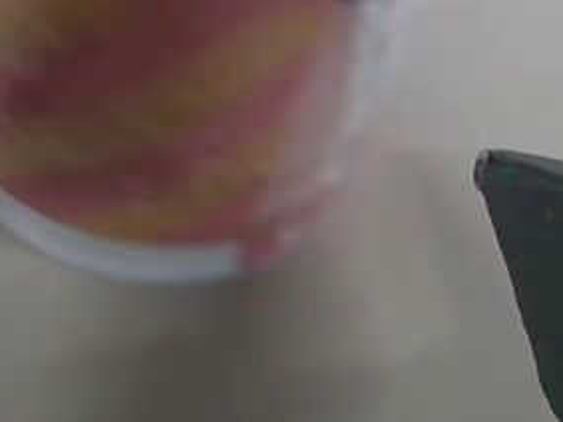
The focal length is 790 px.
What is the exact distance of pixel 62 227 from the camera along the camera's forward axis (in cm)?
10.9

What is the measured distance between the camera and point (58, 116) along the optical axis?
89 millimetres

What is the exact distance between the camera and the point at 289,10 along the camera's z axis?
8.0cm

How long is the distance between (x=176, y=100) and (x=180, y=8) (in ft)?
0.042

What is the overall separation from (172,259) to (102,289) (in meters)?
0.012

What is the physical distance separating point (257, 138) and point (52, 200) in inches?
1.19

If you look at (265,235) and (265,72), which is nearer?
(265,72)

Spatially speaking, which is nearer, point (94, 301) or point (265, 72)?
point (265, 72)

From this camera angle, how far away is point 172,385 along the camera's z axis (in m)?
0.111

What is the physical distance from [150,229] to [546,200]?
0.163 ft

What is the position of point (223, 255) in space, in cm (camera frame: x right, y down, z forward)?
(-0.9, 0.7, 12.0)

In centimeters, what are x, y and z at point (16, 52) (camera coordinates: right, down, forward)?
(-2.9, -1.7, 8.2)

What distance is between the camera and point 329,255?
133 millimetres

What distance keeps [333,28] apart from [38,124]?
0.036m

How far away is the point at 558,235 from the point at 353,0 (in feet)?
0.111

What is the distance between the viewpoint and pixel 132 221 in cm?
10.6

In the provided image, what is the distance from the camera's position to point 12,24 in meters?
0.080

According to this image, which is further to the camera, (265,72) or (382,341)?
(382,341)

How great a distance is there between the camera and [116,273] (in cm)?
11.8

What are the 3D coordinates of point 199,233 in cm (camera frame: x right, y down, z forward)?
(-1.2, 0.3, 11.1)

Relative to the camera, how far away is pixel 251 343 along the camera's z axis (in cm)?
11.9
